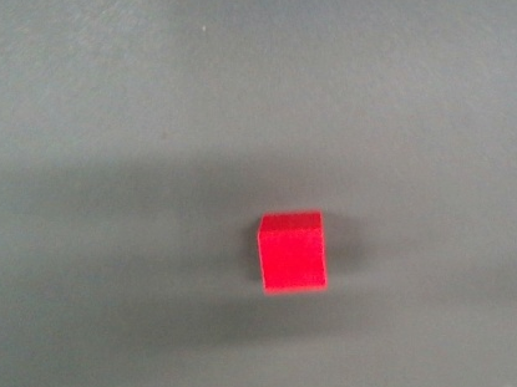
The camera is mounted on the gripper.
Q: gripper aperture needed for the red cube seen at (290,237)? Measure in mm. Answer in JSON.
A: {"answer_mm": 33}
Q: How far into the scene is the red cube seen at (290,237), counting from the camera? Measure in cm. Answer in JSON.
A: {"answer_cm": 25}
